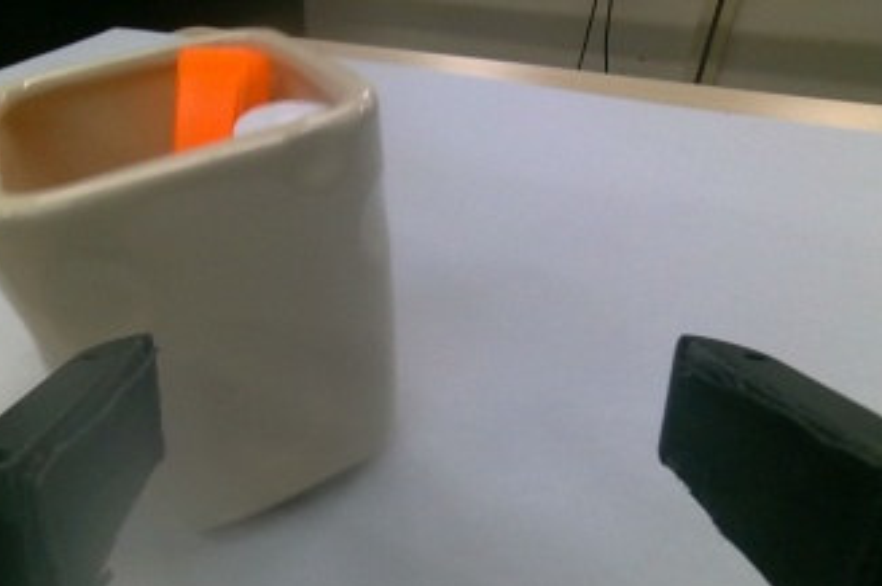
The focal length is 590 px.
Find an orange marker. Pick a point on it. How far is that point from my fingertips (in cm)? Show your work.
Where the fingertips would meet: pixel (402, 356), depth: about 11.2 cm
Orange marker: pixel (216, 95), depth: about 14.7 cm
Ahead = object depth - fingertip depth = 14.7 - 11.2 = 3.5 cm
Right of the fingertips: about -4.4 cm
Down from the fingertips: about -6.4 cm
Straight-line distance = sqrt(ahead^2 + right^2 + down^2) = sqrt(3.5^2 + (-4.4)^2 + (-6.4)^2) = 8.5 cm
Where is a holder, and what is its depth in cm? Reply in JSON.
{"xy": [192, 297], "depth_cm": 11.3}
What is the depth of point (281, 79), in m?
0.148
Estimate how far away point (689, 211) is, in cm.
26.9
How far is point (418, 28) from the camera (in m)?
1.581
